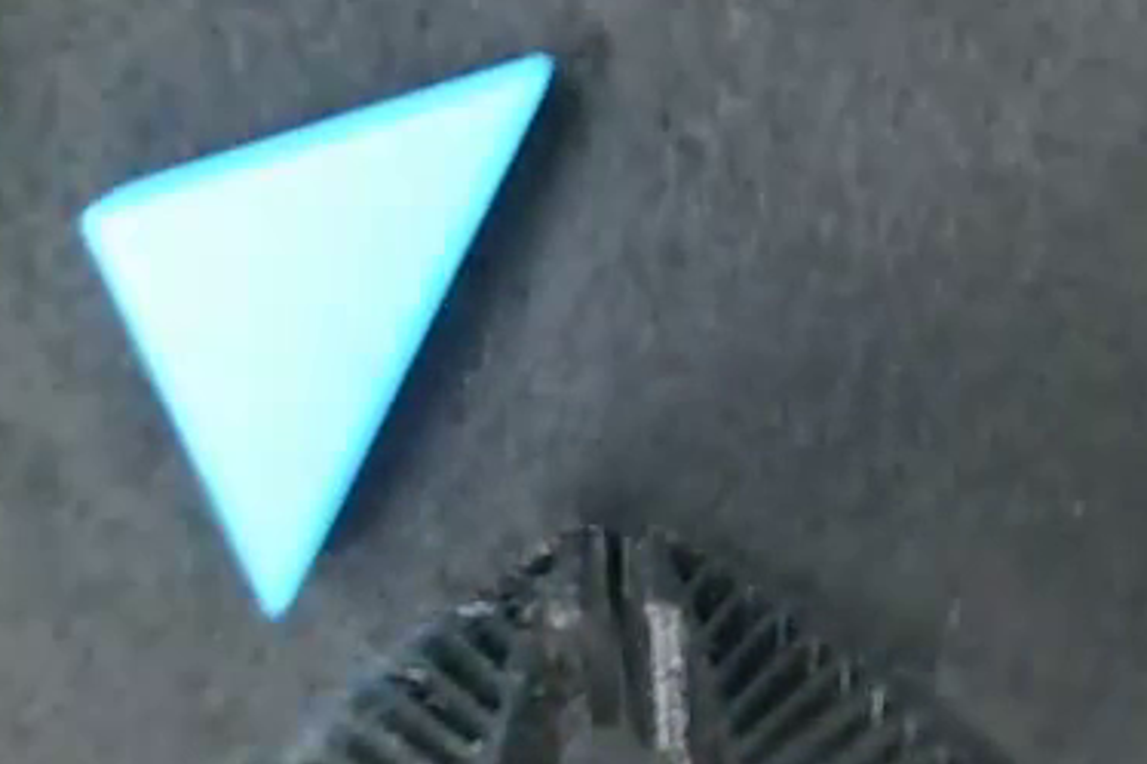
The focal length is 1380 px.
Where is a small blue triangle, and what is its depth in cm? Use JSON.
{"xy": [280, 271], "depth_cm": 11.5}
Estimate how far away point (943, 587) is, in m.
0.139
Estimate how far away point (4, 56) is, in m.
0.114
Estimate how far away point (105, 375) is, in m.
0.125
